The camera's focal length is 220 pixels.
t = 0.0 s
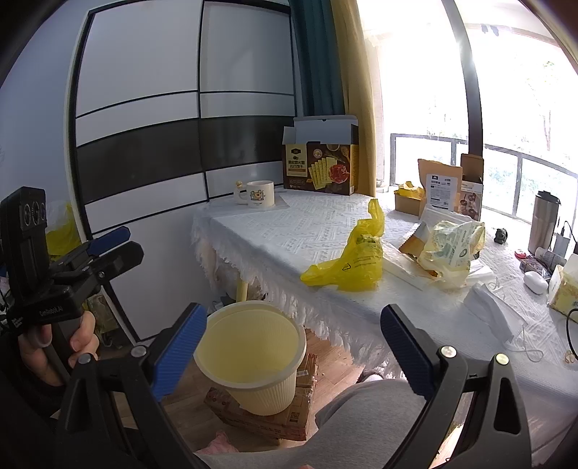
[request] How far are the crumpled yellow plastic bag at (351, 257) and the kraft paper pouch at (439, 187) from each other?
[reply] about 427 millimetres
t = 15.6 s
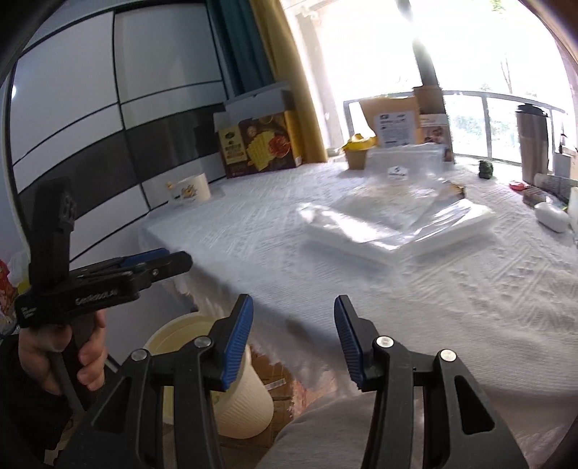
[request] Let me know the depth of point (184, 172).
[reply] about 866 millimetres
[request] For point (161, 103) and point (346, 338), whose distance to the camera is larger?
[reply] point (161, 103)
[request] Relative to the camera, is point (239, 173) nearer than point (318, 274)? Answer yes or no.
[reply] no
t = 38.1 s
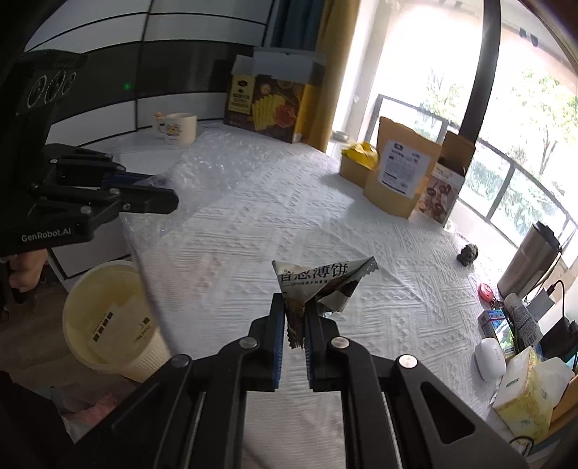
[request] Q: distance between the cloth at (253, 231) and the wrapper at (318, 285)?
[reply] about 209 millimetres
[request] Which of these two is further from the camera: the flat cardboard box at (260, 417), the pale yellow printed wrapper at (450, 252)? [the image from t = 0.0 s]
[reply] the flat cardboard box
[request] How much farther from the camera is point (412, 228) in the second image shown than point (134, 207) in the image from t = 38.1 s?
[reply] 112 millimetres
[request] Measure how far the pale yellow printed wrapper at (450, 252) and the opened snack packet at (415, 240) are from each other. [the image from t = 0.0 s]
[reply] about 95 millimetres
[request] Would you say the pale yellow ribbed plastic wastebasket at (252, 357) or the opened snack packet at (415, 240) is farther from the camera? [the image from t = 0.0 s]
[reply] the pale yellow ribbed plastic wastebasket
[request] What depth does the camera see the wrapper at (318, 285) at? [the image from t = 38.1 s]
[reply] about 109 millimetres
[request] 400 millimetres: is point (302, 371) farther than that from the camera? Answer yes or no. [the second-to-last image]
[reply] no
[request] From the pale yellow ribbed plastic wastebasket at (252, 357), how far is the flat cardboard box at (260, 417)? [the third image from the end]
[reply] about 185 millimetres
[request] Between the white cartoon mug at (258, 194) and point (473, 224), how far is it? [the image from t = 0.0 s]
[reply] about 639 millimetres
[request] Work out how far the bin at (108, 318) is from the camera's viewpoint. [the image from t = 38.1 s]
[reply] about 299 millimetres
